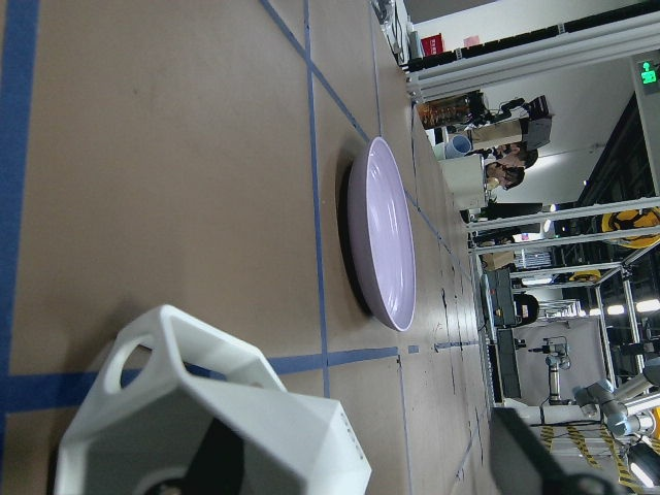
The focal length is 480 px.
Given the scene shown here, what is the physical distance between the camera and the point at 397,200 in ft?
1.90

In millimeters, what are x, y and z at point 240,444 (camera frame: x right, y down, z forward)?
(-26, 56, 137)

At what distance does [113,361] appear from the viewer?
15.8 cm

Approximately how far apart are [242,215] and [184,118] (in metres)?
0.06

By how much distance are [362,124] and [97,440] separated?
1.507 feet

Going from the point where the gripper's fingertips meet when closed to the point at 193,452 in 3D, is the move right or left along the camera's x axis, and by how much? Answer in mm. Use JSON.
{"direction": "left", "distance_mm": 56}

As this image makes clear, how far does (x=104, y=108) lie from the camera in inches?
6.89

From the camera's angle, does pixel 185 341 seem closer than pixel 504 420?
No

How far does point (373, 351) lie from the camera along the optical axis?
47.0 cm

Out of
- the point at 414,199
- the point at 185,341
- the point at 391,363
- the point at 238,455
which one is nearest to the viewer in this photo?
the point at 238,455

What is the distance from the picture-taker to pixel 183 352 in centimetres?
18.7

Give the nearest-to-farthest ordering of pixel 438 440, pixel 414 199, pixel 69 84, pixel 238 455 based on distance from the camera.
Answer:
1. pixel 238 455
2. pixel 69 84
3. pixel 438 440
4. pixel 414 199

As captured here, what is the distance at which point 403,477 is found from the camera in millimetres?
515

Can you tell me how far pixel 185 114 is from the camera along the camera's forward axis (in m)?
0.22

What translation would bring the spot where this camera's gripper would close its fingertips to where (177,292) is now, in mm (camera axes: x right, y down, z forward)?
(-78, -39, 41)

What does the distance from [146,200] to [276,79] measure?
17.4 cm

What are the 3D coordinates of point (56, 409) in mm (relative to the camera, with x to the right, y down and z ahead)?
(-82, 48, 141)

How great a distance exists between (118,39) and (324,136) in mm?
235

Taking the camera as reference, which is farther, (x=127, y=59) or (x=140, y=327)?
(x=127, y=59)

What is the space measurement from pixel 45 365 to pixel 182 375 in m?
0.04

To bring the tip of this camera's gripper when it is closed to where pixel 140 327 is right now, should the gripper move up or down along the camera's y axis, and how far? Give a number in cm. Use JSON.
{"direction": "up", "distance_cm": 3.0}

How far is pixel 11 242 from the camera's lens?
135 millimetres

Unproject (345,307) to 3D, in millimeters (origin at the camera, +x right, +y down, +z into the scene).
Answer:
(11, 50, 407)

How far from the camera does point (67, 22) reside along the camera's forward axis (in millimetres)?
163

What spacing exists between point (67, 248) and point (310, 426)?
0.10 meters

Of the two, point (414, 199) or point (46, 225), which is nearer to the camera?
point (46, 225)

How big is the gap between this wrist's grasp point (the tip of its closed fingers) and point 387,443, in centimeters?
34.2
